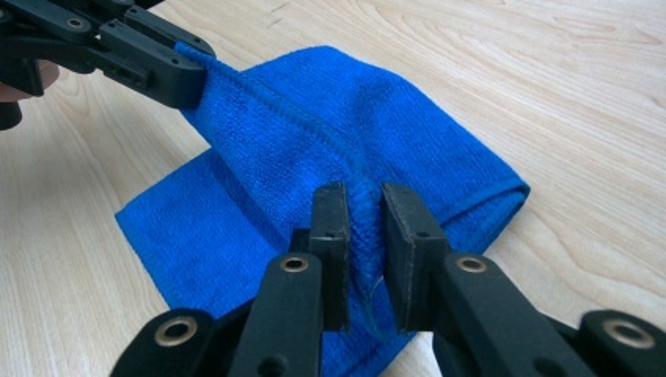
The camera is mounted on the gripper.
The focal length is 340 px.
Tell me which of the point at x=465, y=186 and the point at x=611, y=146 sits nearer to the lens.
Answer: the point at x=465, y=186
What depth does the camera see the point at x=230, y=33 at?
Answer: 307 mm
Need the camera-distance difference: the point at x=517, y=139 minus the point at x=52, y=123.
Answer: -96 mm
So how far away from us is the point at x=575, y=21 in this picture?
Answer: 226 mm
